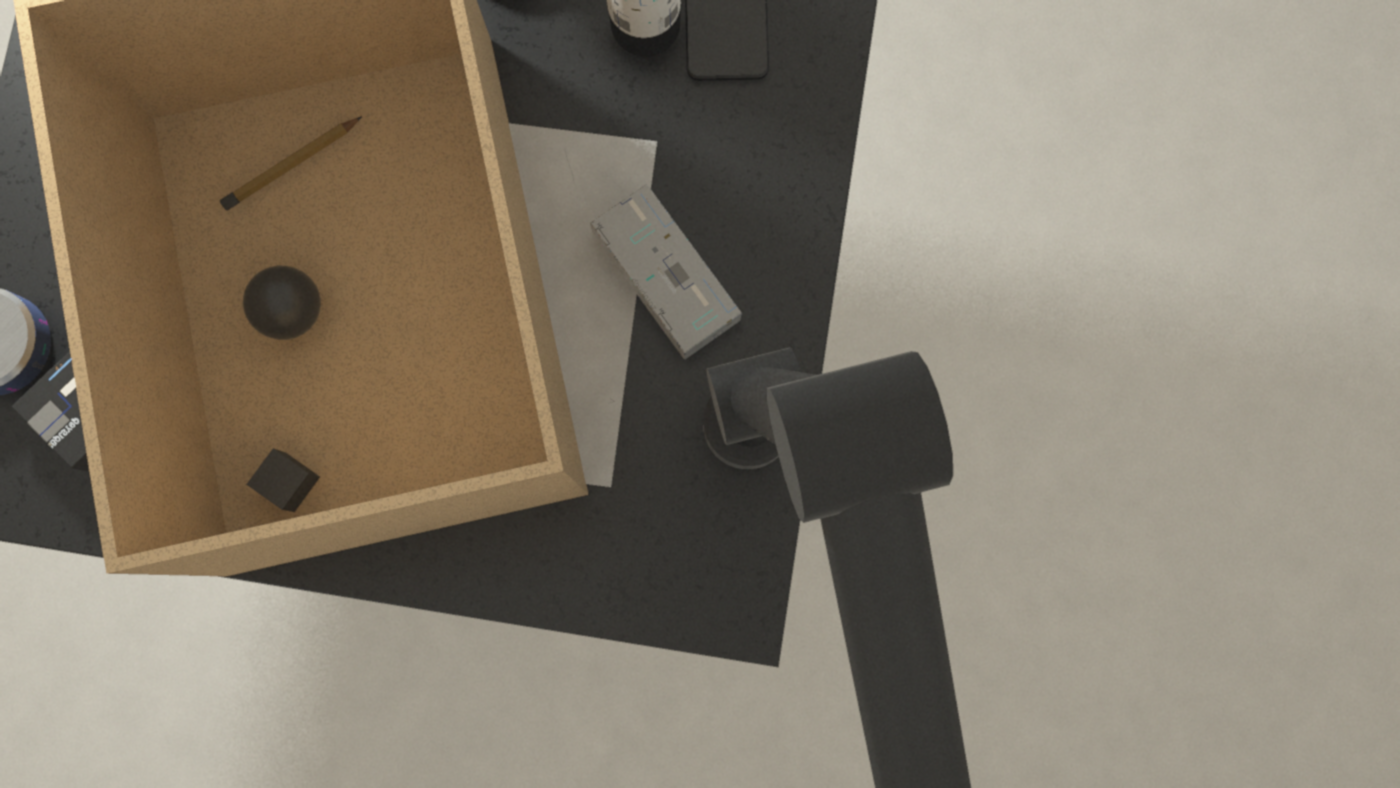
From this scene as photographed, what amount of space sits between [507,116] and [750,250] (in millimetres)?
237

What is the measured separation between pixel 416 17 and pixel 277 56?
0.118 metres

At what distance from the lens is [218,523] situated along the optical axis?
41.84 inches

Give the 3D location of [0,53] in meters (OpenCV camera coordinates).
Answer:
(-1.019, -0.496, 1.940)

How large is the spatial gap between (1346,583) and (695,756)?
0.931m

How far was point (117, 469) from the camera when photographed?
889mm

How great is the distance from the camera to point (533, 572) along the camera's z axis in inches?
42.39

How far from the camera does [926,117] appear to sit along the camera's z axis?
1.938m

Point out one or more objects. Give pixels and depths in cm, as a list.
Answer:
- box (665, 271): 108.0 cm
- pencil (287, 164): 111.1 cm

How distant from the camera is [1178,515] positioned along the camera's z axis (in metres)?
1.857

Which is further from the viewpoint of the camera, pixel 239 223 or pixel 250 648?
pixel 250 648

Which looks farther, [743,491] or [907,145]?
[907,145]

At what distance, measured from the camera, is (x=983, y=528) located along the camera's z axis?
72.93 inches

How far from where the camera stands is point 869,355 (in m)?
1.886

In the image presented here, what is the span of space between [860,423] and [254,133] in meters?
0.796

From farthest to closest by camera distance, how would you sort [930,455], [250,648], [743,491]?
[250,648] → [743,491] → [930,455]

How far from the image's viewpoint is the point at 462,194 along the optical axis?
3.670 feet

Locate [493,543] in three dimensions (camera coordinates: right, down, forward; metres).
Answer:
(-0.167, 0.121, 1.080)
